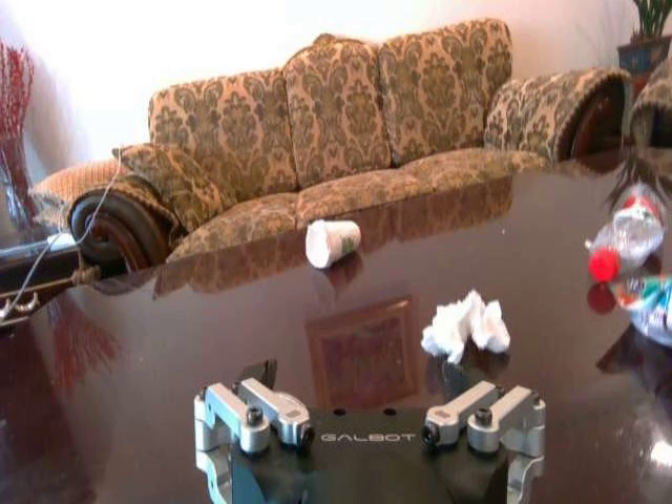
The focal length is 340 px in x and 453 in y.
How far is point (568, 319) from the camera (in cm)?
38.3
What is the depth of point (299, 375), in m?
0.391
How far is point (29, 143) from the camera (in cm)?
196.1
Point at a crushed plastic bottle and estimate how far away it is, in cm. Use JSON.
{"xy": [633, 235], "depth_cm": 44.5}
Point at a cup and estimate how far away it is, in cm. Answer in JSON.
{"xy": [332, 240], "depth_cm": 63.6}
